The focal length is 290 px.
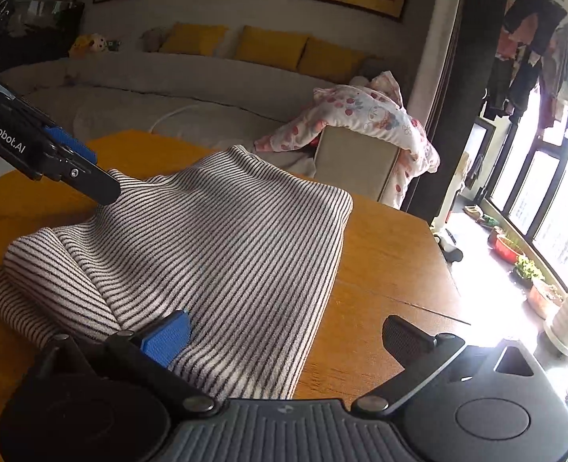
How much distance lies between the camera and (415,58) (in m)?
1.05

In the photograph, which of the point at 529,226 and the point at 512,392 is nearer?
the point at 512,392

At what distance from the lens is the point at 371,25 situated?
133.8 cm

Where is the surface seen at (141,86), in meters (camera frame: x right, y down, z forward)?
(-0.902, -0.934, 1.572)

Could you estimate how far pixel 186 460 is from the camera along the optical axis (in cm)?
3.8

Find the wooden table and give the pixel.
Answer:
[384, 257]

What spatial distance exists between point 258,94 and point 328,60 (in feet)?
1.39

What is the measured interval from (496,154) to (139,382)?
4250 millimetres

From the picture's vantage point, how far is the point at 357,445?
0.140 feet

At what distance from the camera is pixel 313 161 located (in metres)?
0.89

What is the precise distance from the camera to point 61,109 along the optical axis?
1074mm

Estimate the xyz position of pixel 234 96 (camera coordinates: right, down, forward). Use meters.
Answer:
(-0.269, -0.740, 1.494)

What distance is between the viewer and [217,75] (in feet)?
4.89

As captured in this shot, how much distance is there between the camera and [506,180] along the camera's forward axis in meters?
2.85

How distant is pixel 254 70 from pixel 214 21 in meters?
0.55

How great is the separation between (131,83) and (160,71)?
9.11 inches

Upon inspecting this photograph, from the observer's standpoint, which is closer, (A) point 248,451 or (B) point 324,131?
(A) point 248,451

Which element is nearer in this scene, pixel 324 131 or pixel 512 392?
pixel 512 392
